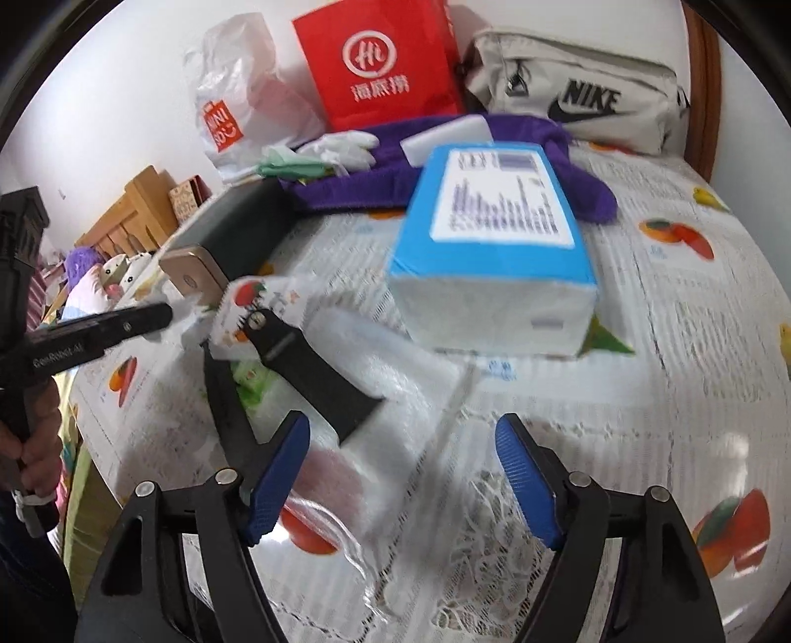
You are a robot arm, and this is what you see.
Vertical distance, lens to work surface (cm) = 13.5
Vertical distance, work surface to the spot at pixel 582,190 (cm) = 2.4
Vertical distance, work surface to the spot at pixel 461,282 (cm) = 5.1
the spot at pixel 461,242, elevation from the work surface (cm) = 5.8
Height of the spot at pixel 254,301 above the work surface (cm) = 3.3
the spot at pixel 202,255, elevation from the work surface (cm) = 5.4
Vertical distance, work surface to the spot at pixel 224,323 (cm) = 3.4
